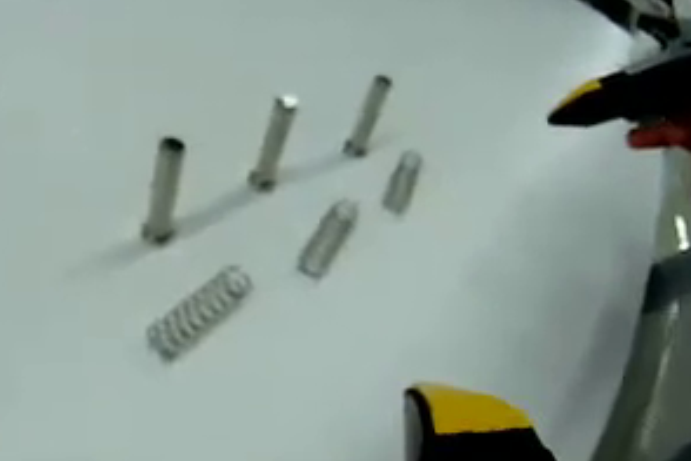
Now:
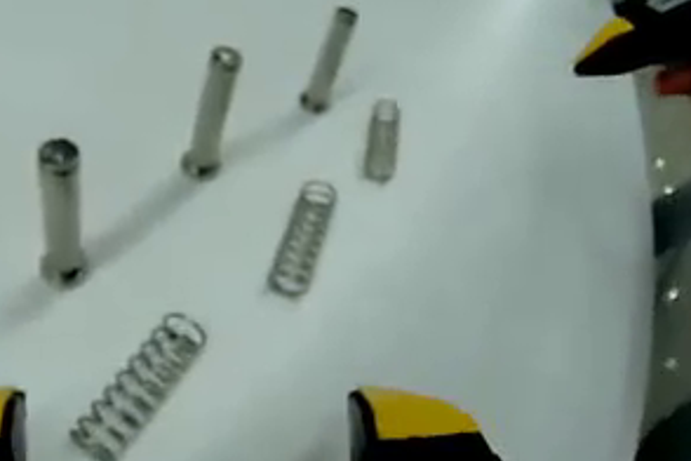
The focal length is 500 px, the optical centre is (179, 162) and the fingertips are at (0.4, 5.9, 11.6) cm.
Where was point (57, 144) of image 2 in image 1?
[168, 141]
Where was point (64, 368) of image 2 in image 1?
[143, 299]
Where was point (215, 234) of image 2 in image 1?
[266, 227]
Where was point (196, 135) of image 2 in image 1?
[261, 158]
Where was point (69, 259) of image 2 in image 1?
[162, 228]
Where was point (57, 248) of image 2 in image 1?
[156, 218]
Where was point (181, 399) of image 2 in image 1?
[225, 330]
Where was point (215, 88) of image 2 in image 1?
[276, 125]
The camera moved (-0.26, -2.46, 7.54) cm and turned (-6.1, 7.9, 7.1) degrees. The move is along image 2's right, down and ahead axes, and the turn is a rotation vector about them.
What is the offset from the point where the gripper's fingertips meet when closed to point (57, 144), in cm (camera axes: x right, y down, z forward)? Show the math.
Match in image 1: (168, 141)
Lens distortion: small
With the camera's turn undone = (168, 141) rotated by (6.1, -7.9, -7.1) degrees = (92, 93)
Shift in y = 93 - 144 = -51 px
Pixels from centre = 93 - 162 = -69 px
Depth = (focal length × move down - pixels from centre × move ahead) / shift = (500 × (-2.46) - (-69) × 7.54) / (-51) = (-1230 - (-520.26)) / (-51) = -709.74 / (-51) = 13.9 cm
Right of the camera = (x - centre x) × depth / focal length = (57 - 179) × 13.9 / 500 = -3.4 cm
Down from the camera = (y - centre y) × depth / focal length = (144 - 162) × 13.9 / 500 = -0.5 cm
Offset = (right, down, depth) - fingertips = (-3.4, -0.5, 13.9) - (0.4, 5.9, 11.6) = (-3.8, -6.4, 2.3) cm
If I closed now, would that point be between the fingertips? no
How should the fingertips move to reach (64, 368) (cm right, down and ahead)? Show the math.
Match in image 1: (143, 299)
Lens distortion: too large to triangulate
Depth by eye ≈ 14.5 cm
Right of the camera ≈ -3.6 cm
Down from the camera ≈ 6.5 cm
Offset = (right, down, depth) - fingertips = (-3.6, 6.5, 14.5) - (0.4, 5.9, 11.6) = (-4.0, 0.6, 2.9) cm
If I closed now, would that point be between the fingertips? no
